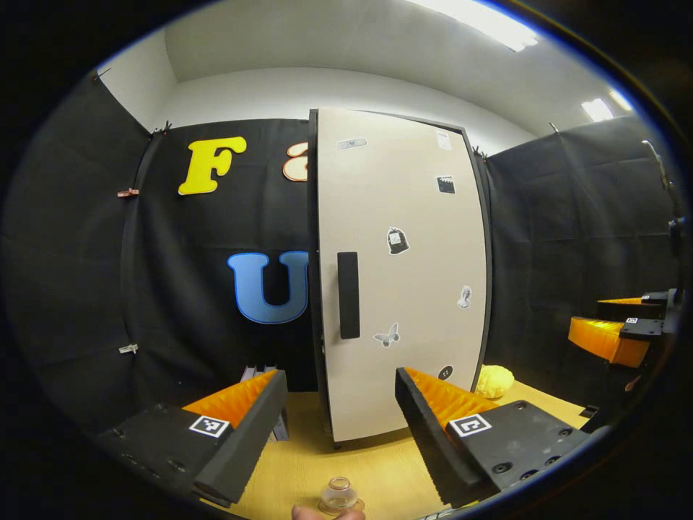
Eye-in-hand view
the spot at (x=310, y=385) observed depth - 802 millimeters
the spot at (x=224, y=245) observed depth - 765 millimeters
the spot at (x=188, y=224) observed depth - 731 millimeters
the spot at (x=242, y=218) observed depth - 792 millimeters
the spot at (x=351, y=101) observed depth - 961 millimeters
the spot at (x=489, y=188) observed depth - 1055 millimeters
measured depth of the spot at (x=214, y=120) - 786 millimeters
